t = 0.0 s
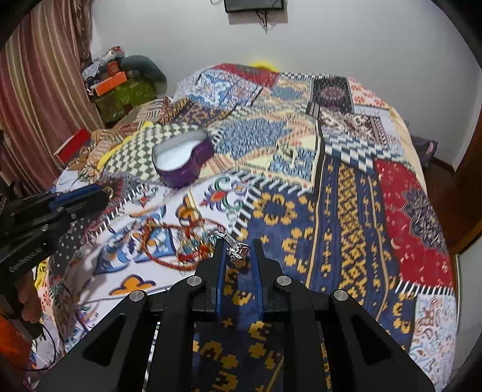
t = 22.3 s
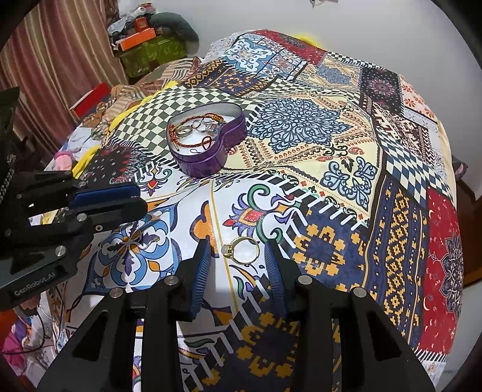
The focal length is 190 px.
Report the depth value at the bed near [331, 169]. 0.147 m
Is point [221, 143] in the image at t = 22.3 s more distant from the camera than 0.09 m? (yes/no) Yes
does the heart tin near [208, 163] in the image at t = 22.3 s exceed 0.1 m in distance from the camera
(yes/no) Yes
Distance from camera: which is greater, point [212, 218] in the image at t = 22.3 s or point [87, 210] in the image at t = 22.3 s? Point [212, 218] in the image at t = 22.3 s
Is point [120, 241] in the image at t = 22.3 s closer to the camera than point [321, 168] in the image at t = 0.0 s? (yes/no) Yes
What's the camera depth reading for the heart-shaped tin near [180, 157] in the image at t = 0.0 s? 0.271 m
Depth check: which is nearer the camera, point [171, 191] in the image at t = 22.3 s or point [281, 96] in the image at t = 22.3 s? Point [171, 191] in the image at t = 22.3 s
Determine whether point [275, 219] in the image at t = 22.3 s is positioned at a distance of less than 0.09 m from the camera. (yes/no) No
